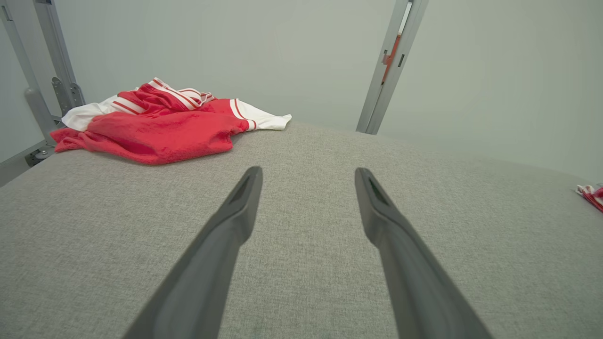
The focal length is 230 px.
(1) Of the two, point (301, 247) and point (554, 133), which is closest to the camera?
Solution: point (301, 247)
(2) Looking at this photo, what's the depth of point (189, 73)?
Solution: 71.9 cm
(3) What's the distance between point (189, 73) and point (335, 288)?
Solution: 75.8 cm
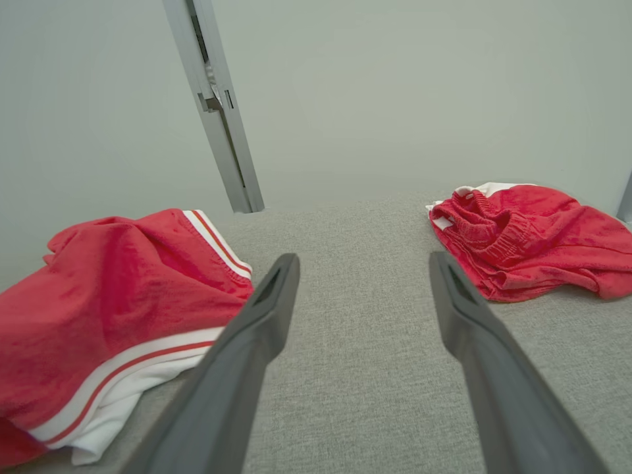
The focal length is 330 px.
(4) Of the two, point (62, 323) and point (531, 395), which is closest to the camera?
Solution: point (531, 395)
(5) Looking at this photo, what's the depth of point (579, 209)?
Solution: 25.1 cm
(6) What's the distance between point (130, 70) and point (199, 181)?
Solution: 24.5 cm
